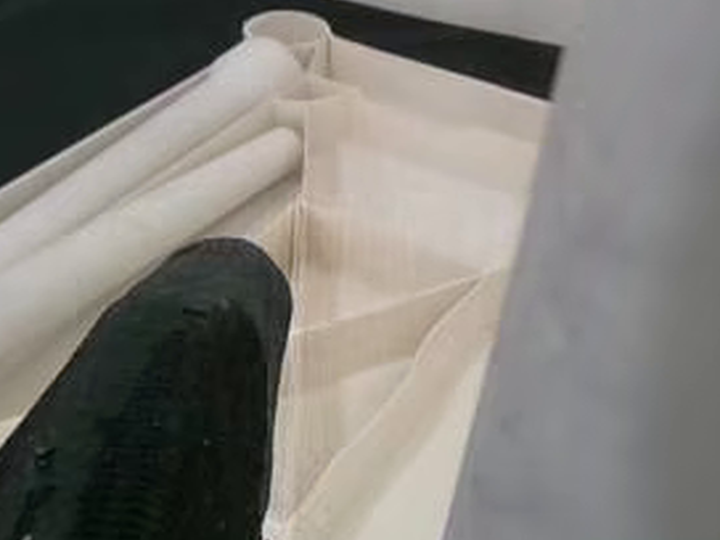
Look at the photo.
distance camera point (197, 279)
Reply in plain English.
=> In camera coordinates, point (197, 279) has a depth of 9.4 centimeters.
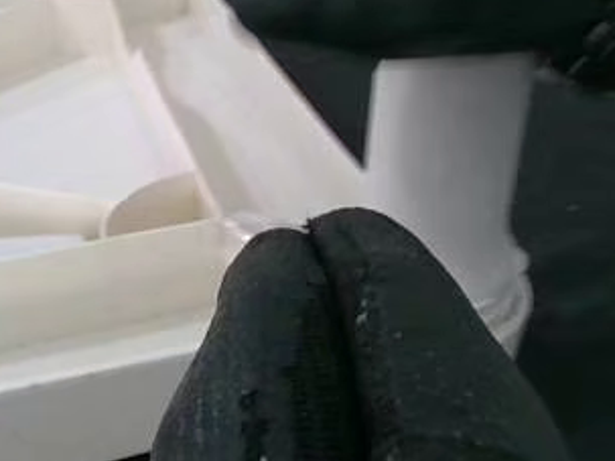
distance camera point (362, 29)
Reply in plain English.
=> In camera coordinates, point (362, 29) has a depth of 14.6 centimeters.
